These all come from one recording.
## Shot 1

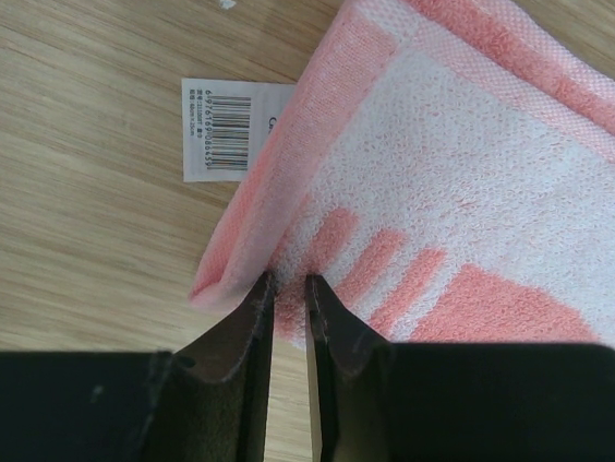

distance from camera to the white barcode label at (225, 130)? About 12.6 cm.
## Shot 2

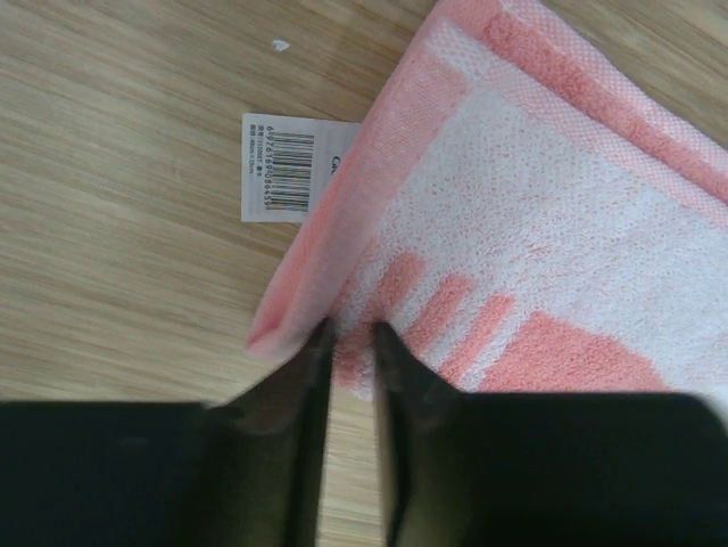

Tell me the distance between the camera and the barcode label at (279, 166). About 12.5 cm.
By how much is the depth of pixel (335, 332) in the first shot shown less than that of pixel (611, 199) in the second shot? 4.3 cm.
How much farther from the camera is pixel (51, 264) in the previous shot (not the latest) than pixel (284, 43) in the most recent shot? 3.0 cm.
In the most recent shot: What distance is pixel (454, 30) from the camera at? About 11.2 cm.
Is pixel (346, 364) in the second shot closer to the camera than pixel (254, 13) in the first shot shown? No.
